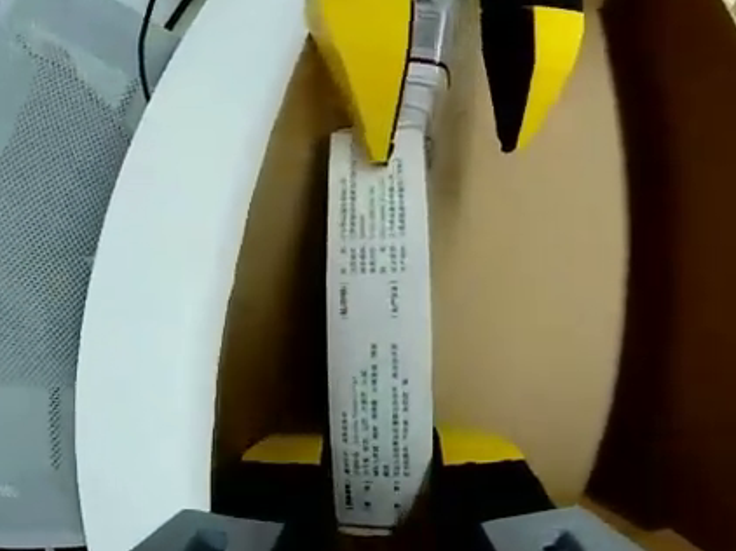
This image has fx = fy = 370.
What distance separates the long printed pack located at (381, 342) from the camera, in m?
0.094 metres
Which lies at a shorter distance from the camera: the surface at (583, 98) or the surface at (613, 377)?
The surface at (613, 377)
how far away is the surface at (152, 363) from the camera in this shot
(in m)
0.178 metres
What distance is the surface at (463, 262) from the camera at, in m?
0.154 metres
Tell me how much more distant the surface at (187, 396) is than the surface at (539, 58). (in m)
0.093 metres
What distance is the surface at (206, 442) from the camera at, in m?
0.165 metres
